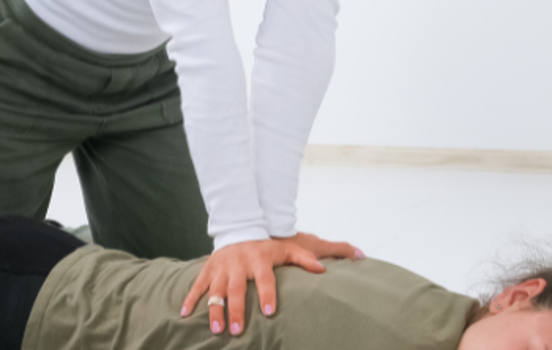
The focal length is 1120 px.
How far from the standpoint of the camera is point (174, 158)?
1735 millimetres

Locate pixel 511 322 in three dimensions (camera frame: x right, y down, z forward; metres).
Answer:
(0.25, 0.16, 1.23)

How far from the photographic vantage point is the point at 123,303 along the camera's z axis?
1254mm

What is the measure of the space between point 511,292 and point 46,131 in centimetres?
71

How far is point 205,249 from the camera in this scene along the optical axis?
1828mm

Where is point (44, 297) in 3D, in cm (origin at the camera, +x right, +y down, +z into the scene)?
(-26, 14, 126)

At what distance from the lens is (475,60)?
157 inches

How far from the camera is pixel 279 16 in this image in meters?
1.42

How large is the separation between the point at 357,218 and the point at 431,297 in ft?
5.80

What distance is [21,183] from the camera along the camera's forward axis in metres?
1.66

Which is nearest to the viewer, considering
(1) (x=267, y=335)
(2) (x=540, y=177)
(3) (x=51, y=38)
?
(1) (x=267, y=335)

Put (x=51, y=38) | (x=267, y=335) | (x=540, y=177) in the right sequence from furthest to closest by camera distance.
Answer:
(x=540, y=177), (x=51, y=38), (x=267, y=335)

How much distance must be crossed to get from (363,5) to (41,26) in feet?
8.72

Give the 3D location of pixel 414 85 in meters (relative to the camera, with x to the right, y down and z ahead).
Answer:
(0.50, -0.32, 4.08)

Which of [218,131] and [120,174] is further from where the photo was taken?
[120,174]

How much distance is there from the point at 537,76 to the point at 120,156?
8.25ft

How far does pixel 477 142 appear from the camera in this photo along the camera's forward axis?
4.05 meters

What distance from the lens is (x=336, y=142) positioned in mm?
4218

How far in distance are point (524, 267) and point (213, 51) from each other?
0.50 m

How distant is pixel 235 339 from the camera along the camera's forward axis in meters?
1.19

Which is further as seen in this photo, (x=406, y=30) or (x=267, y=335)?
(x=406, y=30)

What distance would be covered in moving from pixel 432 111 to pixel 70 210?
1.47m

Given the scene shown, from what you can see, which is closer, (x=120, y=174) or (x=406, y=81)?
(x=120, y=174)
